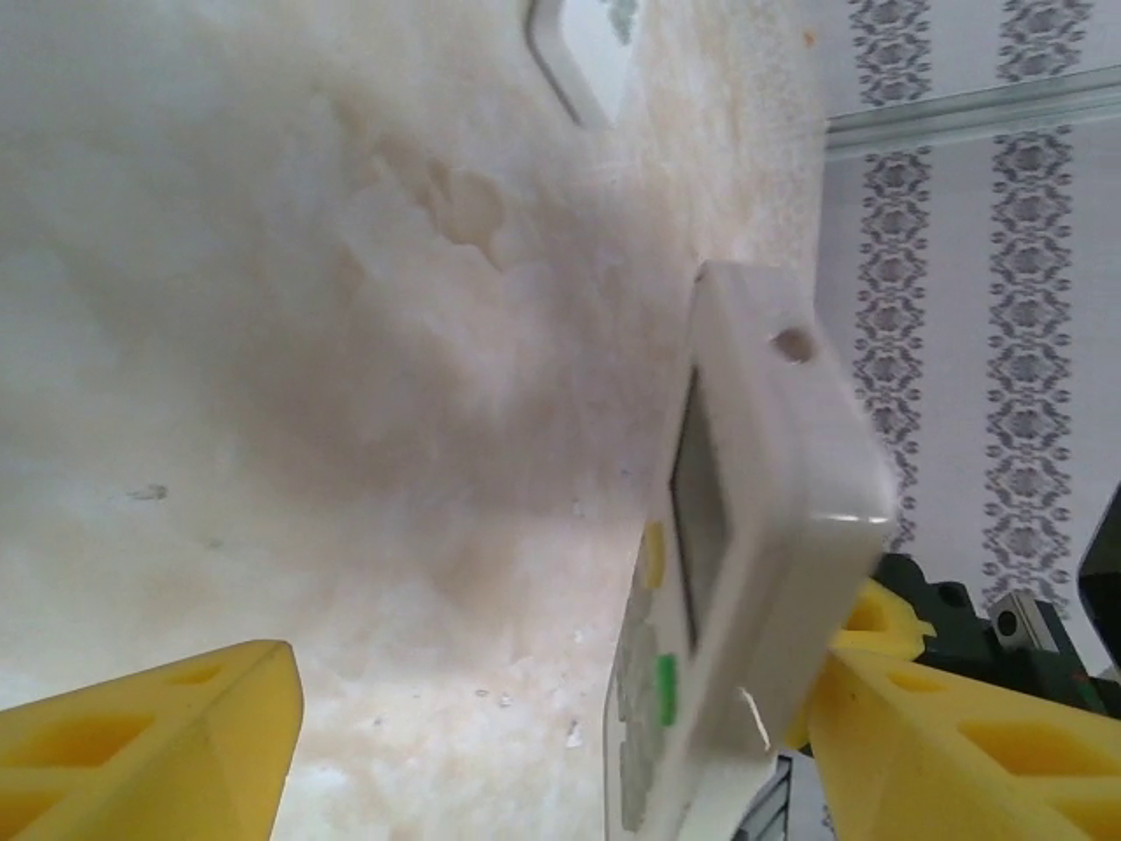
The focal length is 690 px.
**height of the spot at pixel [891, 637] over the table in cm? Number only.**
12.4

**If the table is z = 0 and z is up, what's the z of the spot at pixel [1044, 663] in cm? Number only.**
15.3

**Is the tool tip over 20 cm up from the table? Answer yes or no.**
No.

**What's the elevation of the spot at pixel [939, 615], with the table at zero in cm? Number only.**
13.3

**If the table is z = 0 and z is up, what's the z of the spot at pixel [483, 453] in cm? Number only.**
0.0

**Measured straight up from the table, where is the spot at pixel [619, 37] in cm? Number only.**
1.6

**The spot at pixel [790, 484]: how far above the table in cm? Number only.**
11.9

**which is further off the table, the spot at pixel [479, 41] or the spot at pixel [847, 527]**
spot at pixel [847, 527]

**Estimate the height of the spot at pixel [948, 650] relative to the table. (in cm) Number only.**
13.5

